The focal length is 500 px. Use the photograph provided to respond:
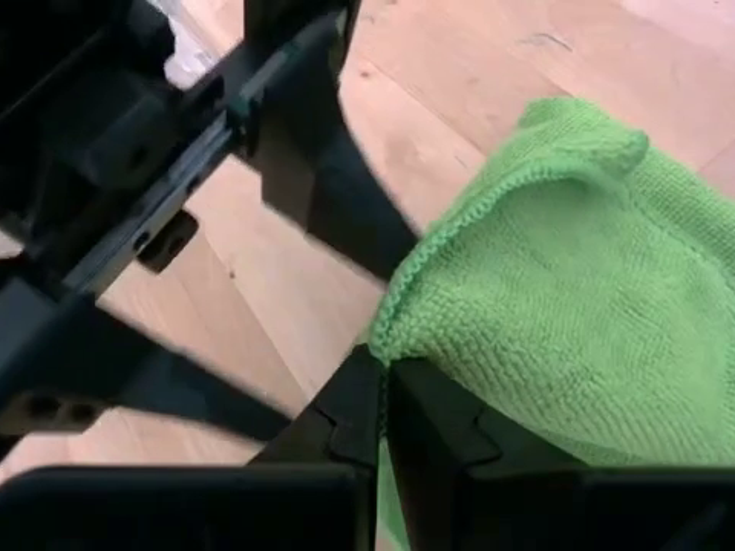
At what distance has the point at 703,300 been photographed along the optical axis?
0.560ft

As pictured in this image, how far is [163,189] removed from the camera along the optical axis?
0.12m

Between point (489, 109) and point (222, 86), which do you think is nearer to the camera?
point (222, 86)

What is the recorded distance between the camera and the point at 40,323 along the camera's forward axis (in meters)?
0.09

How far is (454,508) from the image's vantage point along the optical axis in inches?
2.48

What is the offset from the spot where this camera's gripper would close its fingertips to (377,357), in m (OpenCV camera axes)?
(0.000, -0.003, -0.012)

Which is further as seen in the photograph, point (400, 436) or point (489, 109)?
point (489, 109)

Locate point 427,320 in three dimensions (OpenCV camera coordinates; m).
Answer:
(0.012, 0.009, 0.099)

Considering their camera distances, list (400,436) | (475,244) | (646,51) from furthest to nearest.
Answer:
(646,51) → (475,244) → (400,436)

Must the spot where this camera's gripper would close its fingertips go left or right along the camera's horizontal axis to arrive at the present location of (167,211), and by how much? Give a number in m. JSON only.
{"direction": "left", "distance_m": 0.054}

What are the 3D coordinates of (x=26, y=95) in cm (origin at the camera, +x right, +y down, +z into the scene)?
(-7.0, -3.7, 9.7)

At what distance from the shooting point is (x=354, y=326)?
0.789 feet

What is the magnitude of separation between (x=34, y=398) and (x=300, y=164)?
0.260 ft

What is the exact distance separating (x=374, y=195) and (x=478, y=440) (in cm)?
7.8

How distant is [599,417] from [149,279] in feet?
0.86

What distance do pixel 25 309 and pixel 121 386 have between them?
2.5cm

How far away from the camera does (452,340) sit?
0.327ft

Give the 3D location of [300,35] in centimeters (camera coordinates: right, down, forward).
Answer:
(-1.8, -6.3, 12.9)

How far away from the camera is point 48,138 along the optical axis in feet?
0.32

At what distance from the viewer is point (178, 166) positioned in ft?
0.41

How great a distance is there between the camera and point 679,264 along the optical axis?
0.17 m

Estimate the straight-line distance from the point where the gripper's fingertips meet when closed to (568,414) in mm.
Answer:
43

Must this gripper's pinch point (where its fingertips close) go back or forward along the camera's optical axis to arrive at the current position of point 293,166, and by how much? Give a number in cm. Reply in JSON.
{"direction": "forward", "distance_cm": 1.9}

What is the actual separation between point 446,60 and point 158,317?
21.8 centimetres

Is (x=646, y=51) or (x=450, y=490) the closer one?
(x=450, y=490)

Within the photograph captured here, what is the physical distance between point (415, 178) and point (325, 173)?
0.445ft

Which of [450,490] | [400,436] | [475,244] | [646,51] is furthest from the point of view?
[646,51]
